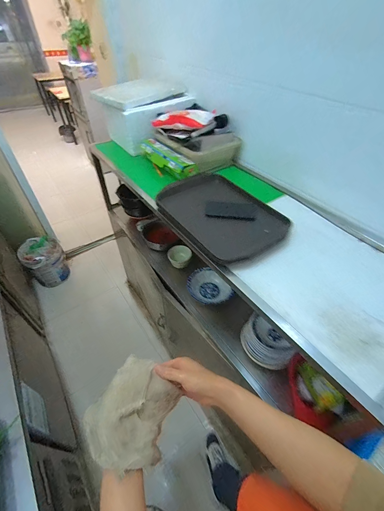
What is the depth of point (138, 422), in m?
0.394
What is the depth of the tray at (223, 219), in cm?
80.8
